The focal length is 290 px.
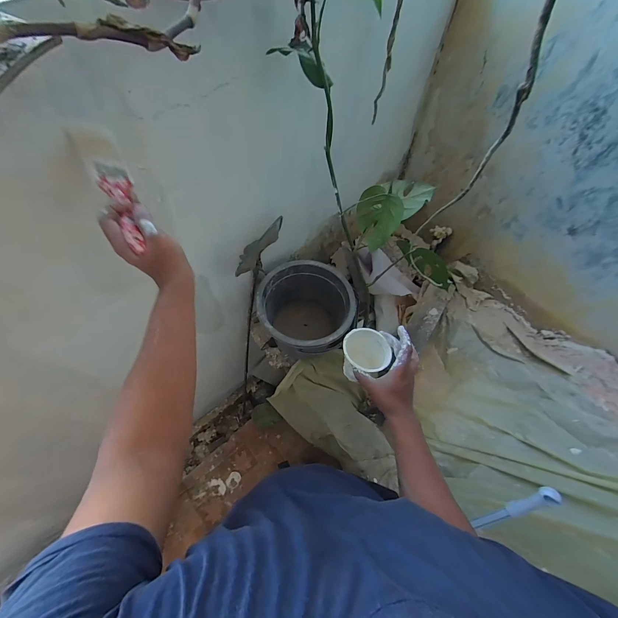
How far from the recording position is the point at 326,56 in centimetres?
65.4

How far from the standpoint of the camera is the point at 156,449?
0.327 m

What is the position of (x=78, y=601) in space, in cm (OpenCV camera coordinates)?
(-13.7, 17.4, 17.4)

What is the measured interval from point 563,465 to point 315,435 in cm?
72.6

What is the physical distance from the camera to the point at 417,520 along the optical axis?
26.3cm

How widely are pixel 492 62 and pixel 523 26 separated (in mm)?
94

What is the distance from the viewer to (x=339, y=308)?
42.98 inches

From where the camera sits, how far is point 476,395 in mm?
1048

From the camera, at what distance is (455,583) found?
19.5cm

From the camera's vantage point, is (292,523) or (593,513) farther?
(593,513)

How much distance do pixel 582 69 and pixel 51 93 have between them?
3.218 ft

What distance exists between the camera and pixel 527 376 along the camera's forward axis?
97.4 centimetres

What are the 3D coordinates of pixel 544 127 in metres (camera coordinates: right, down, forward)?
(0.602, -0.465, 0.750)

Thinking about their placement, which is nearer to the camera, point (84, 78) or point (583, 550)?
point (84, 78)

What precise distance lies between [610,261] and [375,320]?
0.645 meters

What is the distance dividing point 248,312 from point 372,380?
0.649m

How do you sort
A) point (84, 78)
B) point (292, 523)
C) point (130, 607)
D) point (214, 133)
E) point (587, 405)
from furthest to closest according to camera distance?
point (587, 405)
point (214, 133)
point (84, 78)
point (292, 523)
point (130, 607)

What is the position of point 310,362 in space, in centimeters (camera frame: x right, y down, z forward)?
(0.5, 19.6, 106.4)

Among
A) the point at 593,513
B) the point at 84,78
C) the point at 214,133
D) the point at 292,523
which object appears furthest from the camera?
the point at 593,513

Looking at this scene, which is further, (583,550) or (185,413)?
(583,550)

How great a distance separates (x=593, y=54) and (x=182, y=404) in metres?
1.022

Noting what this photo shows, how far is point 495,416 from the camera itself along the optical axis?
97.6 cm

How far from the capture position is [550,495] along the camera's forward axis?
1.798ft
